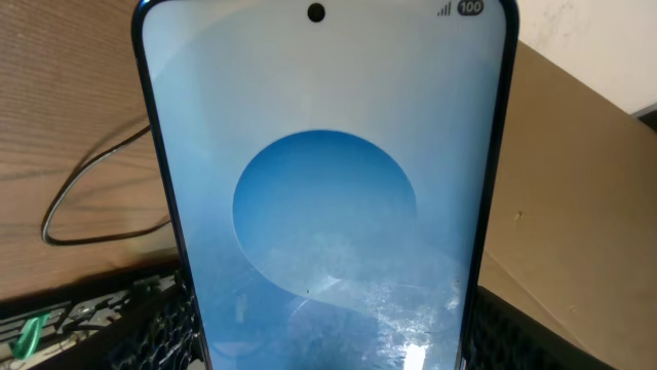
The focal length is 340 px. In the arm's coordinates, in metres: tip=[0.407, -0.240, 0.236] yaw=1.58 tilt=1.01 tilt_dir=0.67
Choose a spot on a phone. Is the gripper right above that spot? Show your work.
Phone: at (323, 195)
Spot straight below the gripper: (327, 303)
Error right in the image ≈ 0.015 m
Error up in the image ≈ 0.026 m
Image right, in the arm's axes = (cos(yaw), sin(yaw)) = (cos(1.58), sin(1.58)) = (-0.009, 1.000)
Image up, in the arm's axes = (-sin(yaw), cos(yaw)) = (-1.000, -0.009)
Move = error right × image right + error up × image up = 0.015 × (-0.009, 1.000) + 0.026 × (-1.000, -0.009) = (-0.026, 0.015) m
New position = tip + move = (0.407, -0.240) + (-0.026, 0.015) = (0.381, -0.225) m
Length of the move = √((-0.026)² + 0.015²) = 0.030 m
Lined up (within 0.02 m)? 0.030 ≥ 0.02, so no
